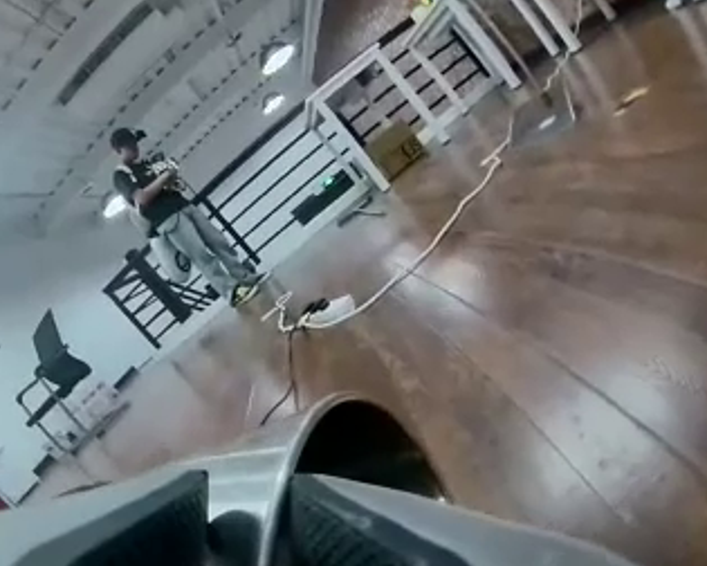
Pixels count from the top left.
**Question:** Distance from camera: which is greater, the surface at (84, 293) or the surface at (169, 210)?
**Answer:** The surface at (84, 293)

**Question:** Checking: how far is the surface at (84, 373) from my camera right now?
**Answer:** 1.82 meters

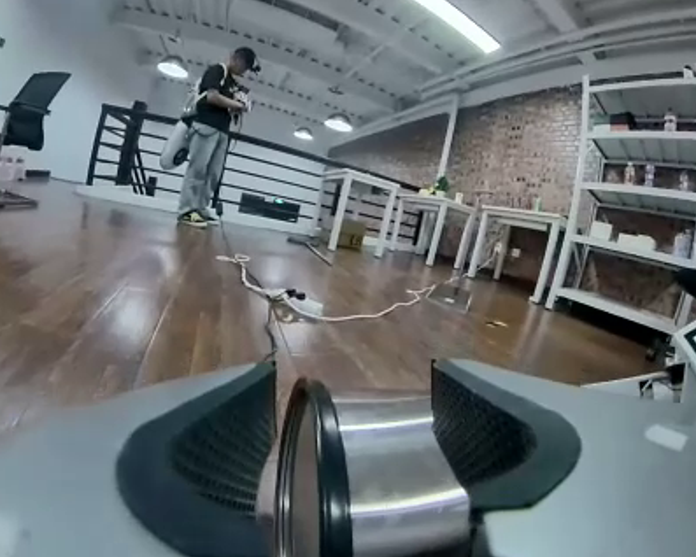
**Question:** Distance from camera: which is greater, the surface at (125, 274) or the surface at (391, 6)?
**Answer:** The surface at (391, 6)

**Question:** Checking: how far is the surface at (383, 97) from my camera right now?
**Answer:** 4.43 meters

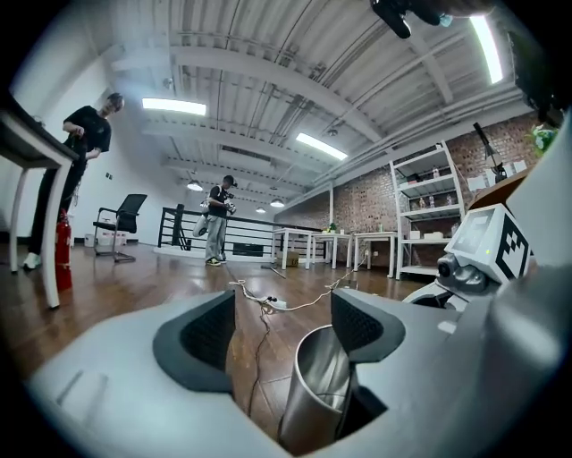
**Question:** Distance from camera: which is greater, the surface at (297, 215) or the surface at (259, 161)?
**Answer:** The surface at (297, 215)

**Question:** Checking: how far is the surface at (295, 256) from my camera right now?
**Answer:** 2.89 meters

